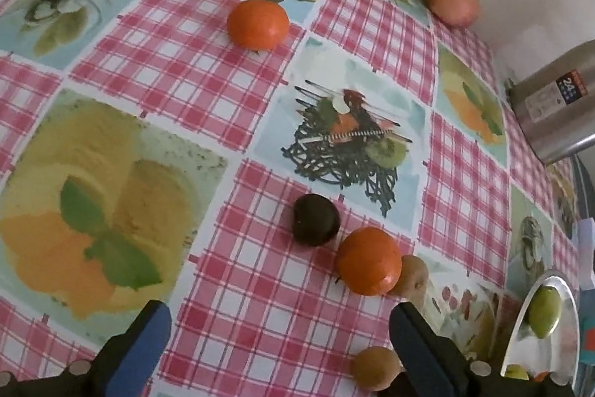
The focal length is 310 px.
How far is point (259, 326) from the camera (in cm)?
14.3
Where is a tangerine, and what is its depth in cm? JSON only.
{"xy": [257, 25], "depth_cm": 15.5}
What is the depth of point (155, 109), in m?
0.15
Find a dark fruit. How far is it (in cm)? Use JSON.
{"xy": [316, 218], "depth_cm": 14.9}
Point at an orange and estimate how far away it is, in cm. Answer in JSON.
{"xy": [369, 257], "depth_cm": 14.1}
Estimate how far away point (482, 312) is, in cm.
19.6
